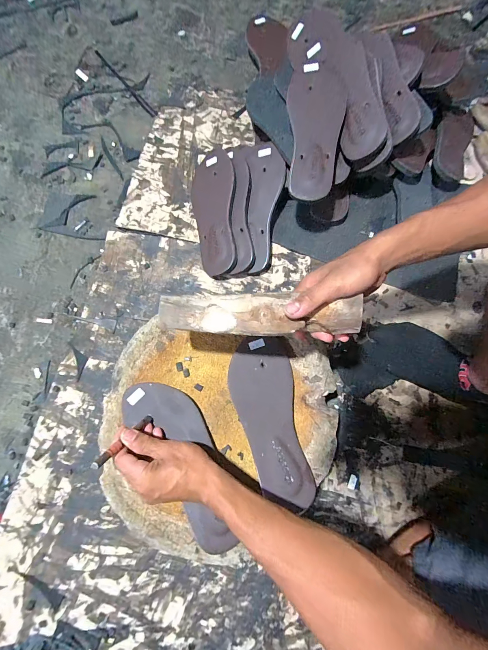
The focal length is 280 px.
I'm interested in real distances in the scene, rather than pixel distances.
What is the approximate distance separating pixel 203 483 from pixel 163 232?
17.92 inches

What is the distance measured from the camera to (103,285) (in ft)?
1.802

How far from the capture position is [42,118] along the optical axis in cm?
61.2

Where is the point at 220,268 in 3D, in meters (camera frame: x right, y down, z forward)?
(-0.043, -0.105, 0.526)

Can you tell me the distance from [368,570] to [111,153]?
2.591 feet

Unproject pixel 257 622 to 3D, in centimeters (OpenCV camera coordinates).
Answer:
(2.0, 44.3, 42.2)

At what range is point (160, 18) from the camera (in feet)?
2.167

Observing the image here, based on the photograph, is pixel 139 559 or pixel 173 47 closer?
pixel 139 559

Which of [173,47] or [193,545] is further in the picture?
[173,47]

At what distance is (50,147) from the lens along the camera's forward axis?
0.604 meters

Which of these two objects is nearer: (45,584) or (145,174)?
(45,584)

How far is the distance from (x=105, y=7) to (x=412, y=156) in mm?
778

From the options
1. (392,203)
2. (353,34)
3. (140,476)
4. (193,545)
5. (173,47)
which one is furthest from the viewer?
(353,34)

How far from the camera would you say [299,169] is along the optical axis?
1.546ft

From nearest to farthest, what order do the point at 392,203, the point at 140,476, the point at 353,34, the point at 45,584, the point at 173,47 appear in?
the point at 140,476 → the point at 45,584 → the point at 392,203 → the point at 173,47 → the point at 353,34

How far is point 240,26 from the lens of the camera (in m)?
0.645

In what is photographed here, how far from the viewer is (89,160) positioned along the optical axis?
0.603 m

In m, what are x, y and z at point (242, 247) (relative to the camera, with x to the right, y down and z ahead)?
(-0.003, -0.145, 0.527)

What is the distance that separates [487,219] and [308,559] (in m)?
0.392

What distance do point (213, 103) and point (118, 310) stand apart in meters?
0.492

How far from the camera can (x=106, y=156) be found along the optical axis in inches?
23.74

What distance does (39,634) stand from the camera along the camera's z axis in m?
0.424

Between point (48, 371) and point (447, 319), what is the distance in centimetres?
75.2
